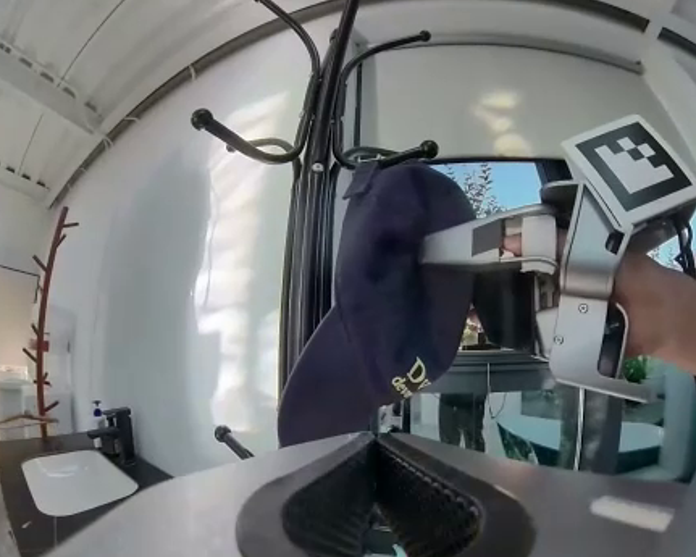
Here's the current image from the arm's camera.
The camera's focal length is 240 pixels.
Prompt: What's the z-distance of the cap from the camera? A rough figure will do.
Response: Around 16 centimetres.

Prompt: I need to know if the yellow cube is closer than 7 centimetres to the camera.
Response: I don't see a yellow cube.

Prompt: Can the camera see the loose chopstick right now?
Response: No.

